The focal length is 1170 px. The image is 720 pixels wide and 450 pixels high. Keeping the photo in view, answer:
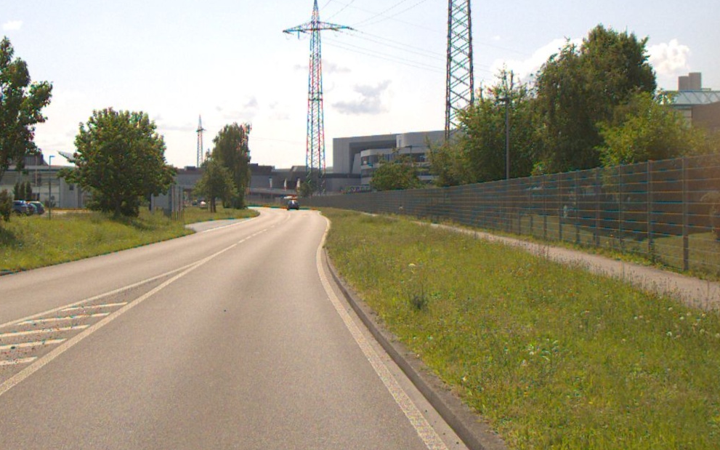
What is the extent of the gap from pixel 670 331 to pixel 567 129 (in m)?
47.4

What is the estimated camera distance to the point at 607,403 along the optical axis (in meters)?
8.14

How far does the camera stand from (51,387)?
31.7 ft

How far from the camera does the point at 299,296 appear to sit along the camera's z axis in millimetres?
18981

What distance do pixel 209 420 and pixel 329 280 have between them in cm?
1450

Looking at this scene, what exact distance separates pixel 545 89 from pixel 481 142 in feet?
20.5

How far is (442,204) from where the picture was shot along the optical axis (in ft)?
228

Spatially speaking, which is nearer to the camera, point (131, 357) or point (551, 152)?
point (131, 357)

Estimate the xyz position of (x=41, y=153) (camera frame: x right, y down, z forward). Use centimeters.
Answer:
(-1150, -244, 4170)

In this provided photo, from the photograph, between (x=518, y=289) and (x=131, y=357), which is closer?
(x=131, y=357)

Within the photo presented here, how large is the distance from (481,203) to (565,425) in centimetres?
4576

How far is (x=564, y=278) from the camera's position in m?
18.4

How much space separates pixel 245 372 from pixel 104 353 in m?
2.08

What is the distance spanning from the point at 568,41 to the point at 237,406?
2002 inches

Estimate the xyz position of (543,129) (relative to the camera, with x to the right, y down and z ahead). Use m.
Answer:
(9.61, -4.80, 62.56)

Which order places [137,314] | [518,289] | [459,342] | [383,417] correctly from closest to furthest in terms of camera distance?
1. [383,417]
2. [459,342]
3. [137,314]
4. [518,289]

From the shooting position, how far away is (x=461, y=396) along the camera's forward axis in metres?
8.75

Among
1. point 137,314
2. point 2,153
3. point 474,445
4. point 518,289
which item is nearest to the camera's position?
point 474,445

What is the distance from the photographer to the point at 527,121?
5824 cm

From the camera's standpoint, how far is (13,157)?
41427 mm

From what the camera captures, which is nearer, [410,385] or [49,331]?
[410,385]

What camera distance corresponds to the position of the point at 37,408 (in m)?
8.72

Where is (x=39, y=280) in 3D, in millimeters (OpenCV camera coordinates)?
(-6801, 1126, 24553)
